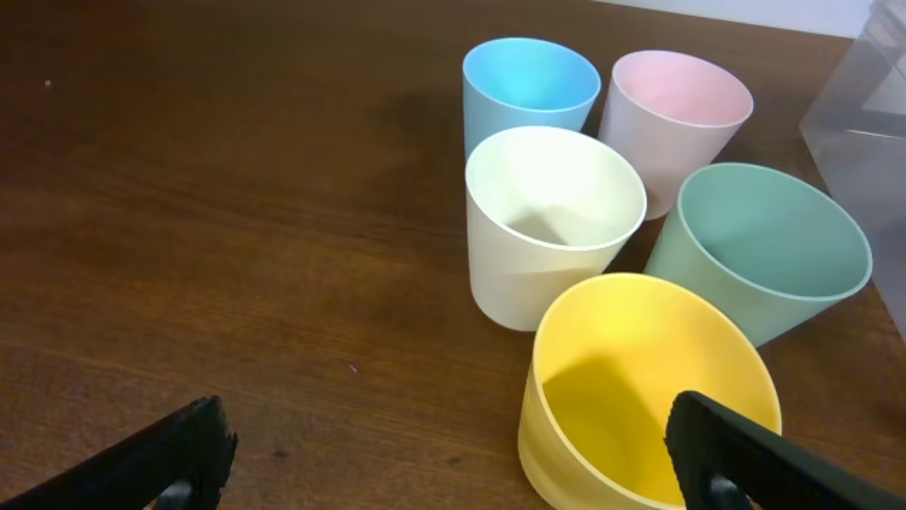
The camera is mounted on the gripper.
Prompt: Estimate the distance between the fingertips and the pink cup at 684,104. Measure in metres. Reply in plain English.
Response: The pink cup at 684,104 sits 0.270 m from the gripper's fingertips.

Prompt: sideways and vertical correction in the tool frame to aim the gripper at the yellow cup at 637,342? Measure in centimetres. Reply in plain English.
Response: Aligning the claw with the yellow cup at 637,342 in the gripper's own frame takes 7.4 cm right and 4.0 cm down.

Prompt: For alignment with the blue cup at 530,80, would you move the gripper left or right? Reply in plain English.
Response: Measured against the claw, the blue cup at 530,80 lies right.

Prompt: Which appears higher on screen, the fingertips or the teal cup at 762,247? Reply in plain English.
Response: In the image, the teal cup at 762,247 appears higher than the fingertips.

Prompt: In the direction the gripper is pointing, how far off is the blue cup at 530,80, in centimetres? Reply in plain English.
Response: The fingertips would draw level with the blue cup at 530,80 after a forward move of 23.3 cm.

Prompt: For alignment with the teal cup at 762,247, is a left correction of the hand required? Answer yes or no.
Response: no

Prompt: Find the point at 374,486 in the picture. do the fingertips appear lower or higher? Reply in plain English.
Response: In the picture, the fingertips appear higher than the point at 374,486.

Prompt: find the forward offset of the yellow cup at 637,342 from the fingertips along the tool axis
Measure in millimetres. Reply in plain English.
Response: Along the gripper's pointing direction, the yellow cup at 637,342 lies ahead of the fingertips by 79 mm.

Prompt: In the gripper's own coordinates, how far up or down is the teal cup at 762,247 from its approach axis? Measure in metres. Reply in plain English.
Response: The up/down offset of the teal cup at 762,247 from the tool axis, in the gripper's frame, is 0.025 m down.

